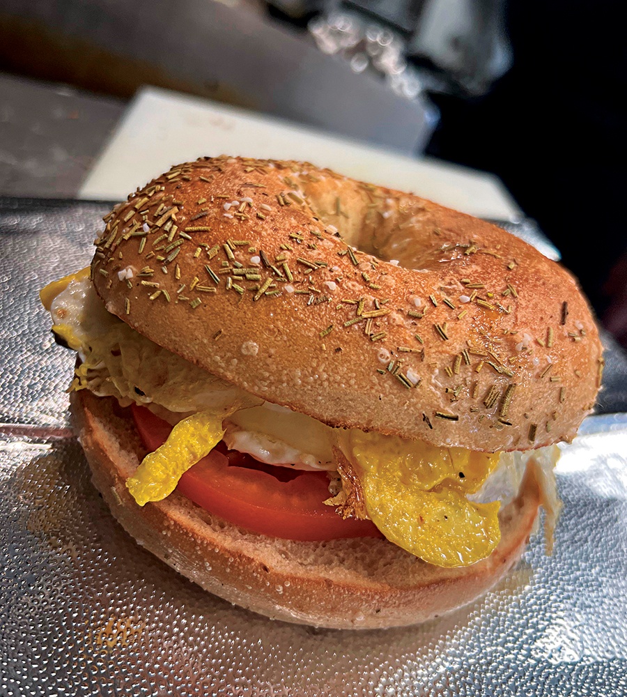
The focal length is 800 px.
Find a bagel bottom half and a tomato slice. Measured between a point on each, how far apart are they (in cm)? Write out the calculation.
Bagel bottom half: pixel (280, 560), depth ~ 17.2 cm
Tomato slice: pixel (258, 491), depth ~ 17.0 cm
Difference in the image plane ~ 1.6 cm
Depth difference = 17.2 - 17.0 = 0.2 cm
Total distance = sqrt(difference in the image plane**2 + depth difference**2) = sqrt(1.6**2 + 0.2**2) = 1.6 cm
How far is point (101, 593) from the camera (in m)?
0.177
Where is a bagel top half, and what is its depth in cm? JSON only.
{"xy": [352, 303], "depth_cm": 16.1}
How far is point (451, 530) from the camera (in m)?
0.168
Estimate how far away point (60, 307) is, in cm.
18.3
